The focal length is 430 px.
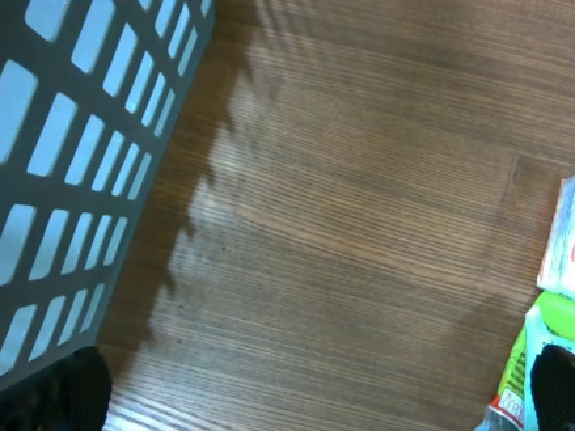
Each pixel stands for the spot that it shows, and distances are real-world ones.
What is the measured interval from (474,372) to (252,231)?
0.17 metres

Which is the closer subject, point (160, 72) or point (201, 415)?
point (160, 72)

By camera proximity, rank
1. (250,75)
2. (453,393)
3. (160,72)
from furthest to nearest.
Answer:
(250,75) → (453,393) → (160,72)

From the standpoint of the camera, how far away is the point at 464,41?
28.0cm

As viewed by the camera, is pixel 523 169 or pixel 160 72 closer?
pixel 160 72

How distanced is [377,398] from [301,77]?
214mm

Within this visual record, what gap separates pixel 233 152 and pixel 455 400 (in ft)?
0.70

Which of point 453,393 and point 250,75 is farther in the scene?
point 250,75

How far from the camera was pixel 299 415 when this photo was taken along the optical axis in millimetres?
265

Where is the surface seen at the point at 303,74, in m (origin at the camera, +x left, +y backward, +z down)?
(-0.011, -0.286, -0.095)

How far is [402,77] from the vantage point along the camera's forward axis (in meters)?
0.28

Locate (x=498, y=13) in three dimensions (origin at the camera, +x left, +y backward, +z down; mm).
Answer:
(-145, -279, -138)

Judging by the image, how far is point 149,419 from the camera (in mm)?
273

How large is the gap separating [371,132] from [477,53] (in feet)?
0.30

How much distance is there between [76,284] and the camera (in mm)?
227

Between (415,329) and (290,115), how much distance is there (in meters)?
0.16

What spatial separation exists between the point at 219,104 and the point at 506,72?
0.19m

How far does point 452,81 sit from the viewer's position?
0.911 feet

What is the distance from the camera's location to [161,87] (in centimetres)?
24.1

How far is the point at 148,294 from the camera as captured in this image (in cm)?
28.0

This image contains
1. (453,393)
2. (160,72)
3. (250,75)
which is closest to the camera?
(160,72)

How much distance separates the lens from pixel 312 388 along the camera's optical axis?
0.27m

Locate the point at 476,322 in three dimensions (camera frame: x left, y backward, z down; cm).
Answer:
(-12.1, -26.2, 6.9)
